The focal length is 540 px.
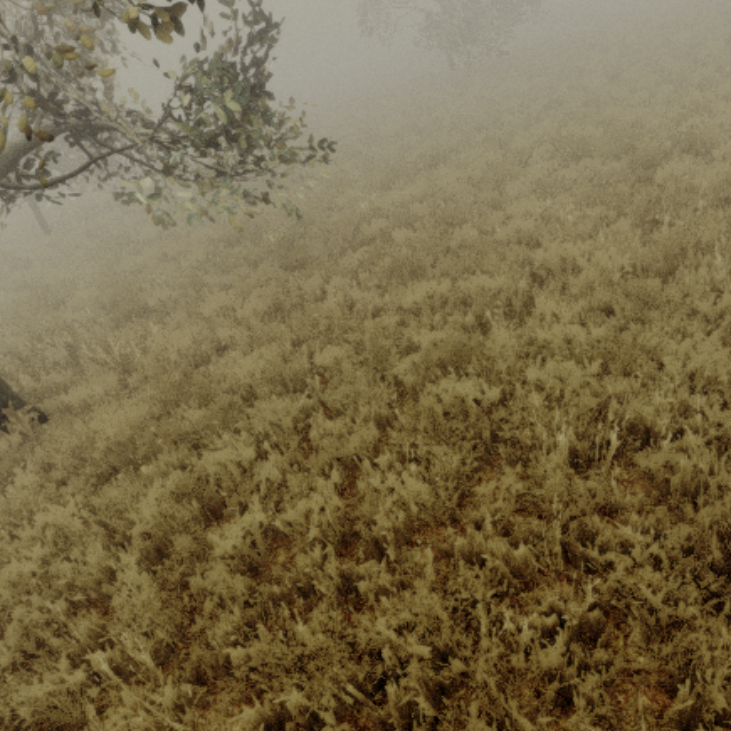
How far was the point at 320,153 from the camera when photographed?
66.4 feet

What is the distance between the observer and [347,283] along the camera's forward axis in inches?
338

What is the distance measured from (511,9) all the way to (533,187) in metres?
28.9

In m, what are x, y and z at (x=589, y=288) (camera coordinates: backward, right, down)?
(-6.07, 2.51, -0.84)

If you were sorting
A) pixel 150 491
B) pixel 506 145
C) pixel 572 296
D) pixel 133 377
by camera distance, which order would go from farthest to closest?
1. pixel 506 145
2. pixel 133 377
3. pixel 572 296
4. pixel 150 491

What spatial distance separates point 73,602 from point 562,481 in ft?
13.8

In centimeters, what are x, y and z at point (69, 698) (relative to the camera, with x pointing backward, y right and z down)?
(-334, -192, 217)

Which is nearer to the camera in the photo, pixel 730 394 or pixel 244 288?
pixel 730 394

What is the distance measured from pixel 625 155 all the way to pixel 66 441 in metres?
9.46

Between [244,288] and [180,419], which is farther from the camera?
[244,288]

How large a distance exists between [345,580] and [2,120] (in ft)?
12.4

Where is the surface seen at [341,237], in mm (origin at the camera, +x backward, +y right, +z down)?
(-10300, -409, -2288)

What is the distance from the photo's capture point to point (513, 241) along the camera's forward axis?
8.04m

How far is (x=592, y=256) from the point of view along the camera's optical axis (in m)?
6.19

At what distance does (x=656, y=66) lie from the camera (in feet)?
55.8

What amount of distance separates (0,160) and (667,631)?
8.34m

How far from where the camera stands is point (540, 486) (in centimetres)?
393

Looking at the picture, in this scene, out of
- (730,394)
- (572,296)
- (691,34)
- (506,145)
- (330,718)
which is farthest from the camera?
(691,34)

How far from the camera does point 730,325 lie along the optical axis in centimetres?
482

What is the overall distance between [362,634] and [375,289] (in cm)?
568

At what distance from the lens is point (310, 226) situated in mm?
11255

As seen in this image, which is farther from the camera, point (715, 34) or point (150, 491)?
point (715, 34)

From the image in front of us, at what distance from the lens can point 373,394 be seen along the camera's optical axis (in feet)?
18.5
